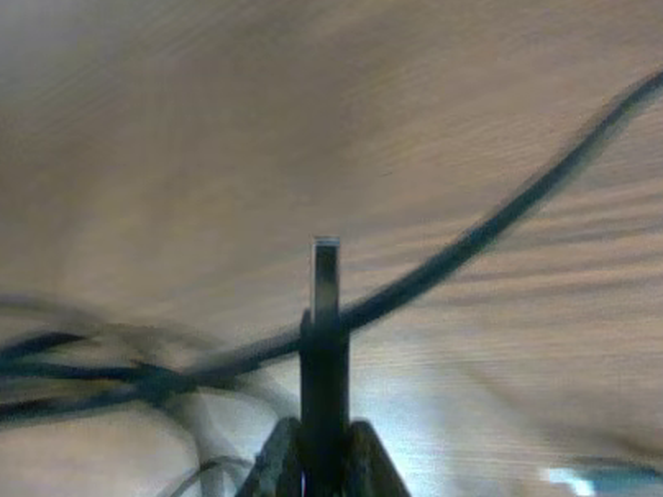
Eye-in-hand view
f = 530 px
* **the spot at x=125, y=171 z distance from camera:** 34.4 cm
* **distance camera to the spot at x=619, y=113:** 19.0 cm
* **viewer distance to the spot at x=169, y=299:** 33.5 cm
* **the spot at x=260, y=77 camera depth:** 27.6 cm
* **the spot at x=521, y=38 camera range:** 20.5 cm
